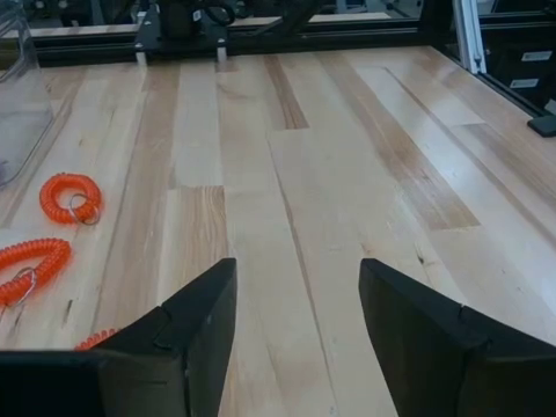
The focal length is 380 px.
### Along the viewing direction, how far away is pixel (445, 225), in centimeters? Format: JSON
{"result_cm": 26.7}

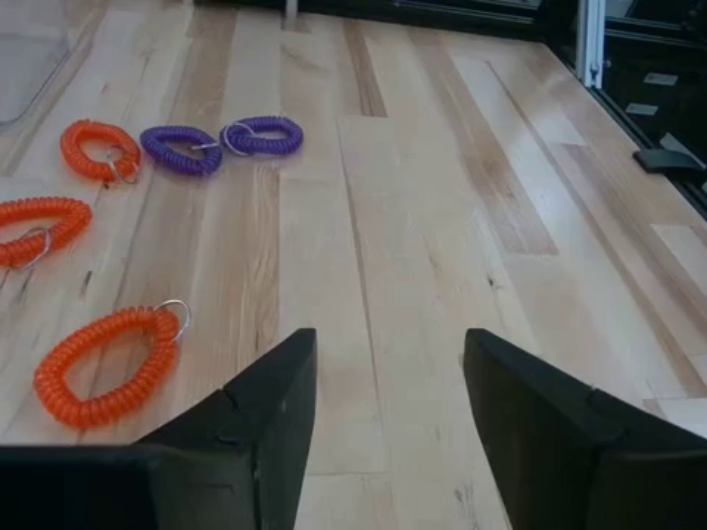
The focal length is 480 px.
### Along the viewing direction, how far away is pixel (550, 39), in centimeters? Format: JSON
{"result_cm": 59.2}

